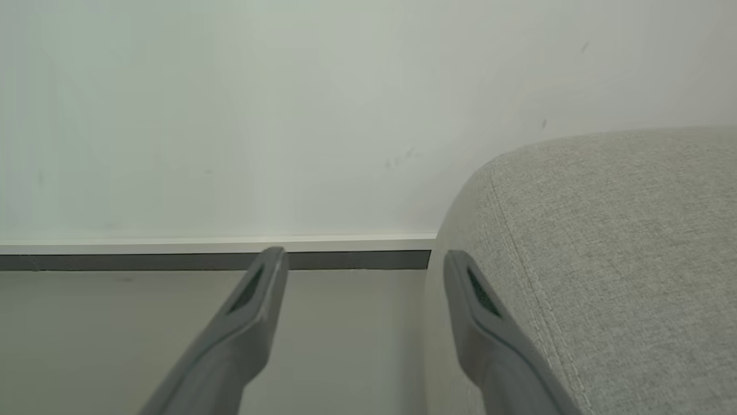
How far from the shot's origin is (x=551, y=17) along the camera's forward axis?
0.465m

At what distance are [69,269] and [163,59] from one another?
1.544ft

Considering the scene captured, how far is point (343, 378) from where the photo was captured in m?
0.512

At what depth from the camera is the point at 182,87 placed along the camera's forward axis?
0.538 metres

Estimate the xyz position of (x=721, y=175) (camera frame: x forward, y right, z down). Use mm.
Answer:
(212, 193, -18)

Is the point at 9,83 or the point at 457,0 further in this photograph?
the point at 9,83

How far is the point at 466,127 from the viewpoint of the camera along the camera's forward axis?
21.33 inches

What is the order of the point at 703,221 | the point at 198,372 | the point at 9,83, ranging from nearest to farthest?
1. the point at 198,372
2. the point at 703,221
3. the point at 9,83

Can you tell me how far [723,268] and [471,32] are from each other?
39.6 centimetres

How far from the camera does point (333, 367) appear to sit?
0.528 metres

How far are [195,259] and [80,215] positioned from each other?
0.199 m

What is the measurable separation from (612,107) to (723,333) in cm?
45.4

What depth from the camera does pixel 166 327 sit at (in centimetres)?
60.3

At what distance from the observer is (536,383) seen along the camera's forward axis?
0.221 ft

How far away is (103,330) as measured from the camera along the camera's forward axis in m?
0.604

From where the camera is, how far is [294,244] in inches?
25.54

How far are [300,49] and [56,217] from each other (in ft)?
1.702

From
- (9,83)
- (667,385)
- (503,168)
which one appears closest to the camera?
(667,385)

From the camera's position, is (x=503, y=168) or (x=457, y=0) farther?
(x=457, y=0)

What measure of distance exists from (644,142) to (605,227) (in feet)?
0.352

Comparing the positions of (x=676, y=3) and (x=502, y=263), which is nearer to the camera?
(x=502, y=263)

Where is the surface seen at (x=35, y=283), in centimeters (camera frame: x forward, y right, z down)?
(70.2, -60.9, 13.9)

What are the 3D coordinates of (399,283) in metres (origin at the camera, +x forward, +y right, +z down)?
(0.657, 0.050, 0.127)
